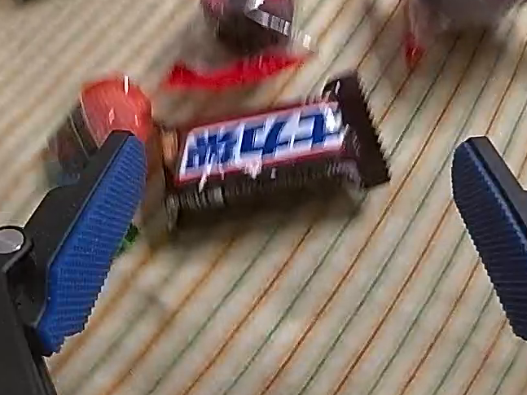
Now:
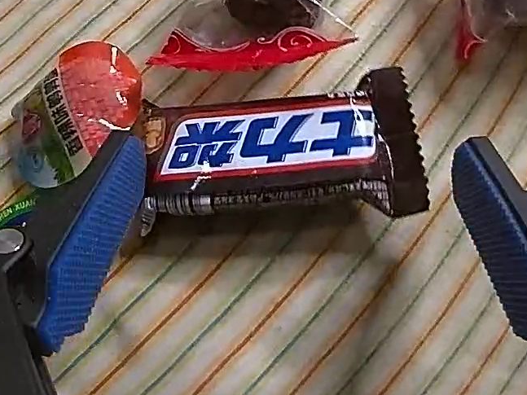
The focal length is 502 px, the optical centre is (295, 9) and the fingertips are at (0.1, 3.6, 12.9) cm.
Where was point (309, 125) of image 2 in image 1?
[290, 125]
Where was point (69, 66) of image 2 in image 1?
[90, 97]
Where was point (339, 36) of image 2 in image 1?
[308, 52]
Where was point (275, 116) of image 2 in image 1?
[263, 120]
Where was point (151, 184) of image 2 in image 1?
[171, 186]
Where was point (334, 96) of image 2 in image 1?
[308, 101]
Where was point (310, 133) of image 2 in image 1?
[292, 131]
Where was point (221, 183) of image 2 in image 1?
[227, 178]
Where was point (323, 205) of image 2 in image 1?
[308, 187]
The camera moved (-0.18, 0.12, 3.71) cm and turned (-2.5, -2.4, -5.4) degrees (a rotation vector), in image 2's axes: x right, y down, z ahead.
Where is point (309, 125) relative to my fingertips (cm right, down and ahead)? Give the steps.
Match in image 1: (290, 125)
Lens distortion: small
With the camera's turn undone = (290, 125) rotated by (2.5, 2.4, 5.4) degrees = (301, 102)
Disparity in y = 102 − 125 = -23 px
Pixels from centre = 102 − 9 = 93 px
Depth = (focal length × move down − pixels from centre × move ahead) / disparity = (502 × 0.12 − 93 × 3.71) / (-23) = (60.24 − 345.03) / (-23) = -284.79 / (-23) = 12.4 cm
Right of the camera = (x − centre x) × depth / focal length = (309 − 295) × 12.4 / 502 = 0.3 cm
Down from the camera = (y − centre y) × depth / focal length = (125 − 9) × 12.4 / 502 = 2.9 cm
Offset = (right, down, depth) − fingertips = (0.3, 2.9, 12.4) − (0.1, 3.6, 12.9) = (0.2, -0.7, -0.5) cm
If I closed now, would that point be between the fingertips? yes
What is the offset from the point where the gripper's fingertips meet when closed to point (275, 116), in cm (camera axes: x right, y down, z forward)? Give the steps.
Match in image 1: (263, 120)
Lens distortion: small
With the camera's turn undone = (263, 120) rotated by (2.5, 2.4, 5.4) degrees = (275, 95)
Disparity in y = 95 − 116 = -21 px
Pixels from centre = 95 − 9 = 86 px
Depth = (focal length × move down − pixels from centre × move ahead) / disparity = (502 × 0.12 − 86 × 3.71) / (-21) = (60.24 − 319.06) / (-21) = -258.82 / (-21) = 12.3 cm
Right of the camera = (x − centre x) × depth / focal length = (275 − 295) × 12.3 / 502 = -0.5 cm
Down from the camera = (y − centre y) × depth / focal length = (116 − 9) × 12.3 / 502 = 2.6 cm
Offset = (right, down, depth) − fingertips = (-0.5, 2.6, 12.3) − (0.1, 3.6, 12.9) = (-0.6, -1.0, -0.6) cm
If I closed now, would that point be between the fingertips? maybe
